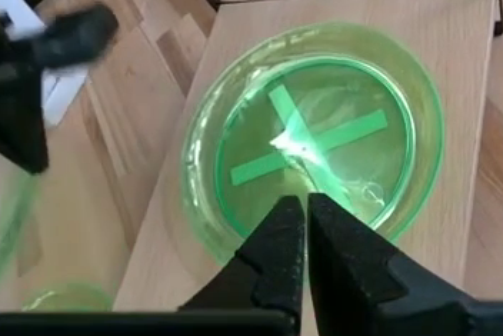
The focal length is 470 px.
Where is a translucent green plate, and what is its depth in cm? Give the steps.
Location: (317, 120)
Opposite edges: (183, 152), (441, 121)
Apparent size = sqrt((441 - 183)^2 + (152 - 121)^2) = 260 px
Actual size: about 15.5 cm
Distance from the camera = focal length * actual size / apparent size = 470 * 15.5 / 260 = 28.0 cm
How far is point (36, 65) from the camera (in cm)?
25.7
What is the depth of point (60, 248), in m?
0.399
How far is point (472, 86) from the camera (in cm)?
24.6
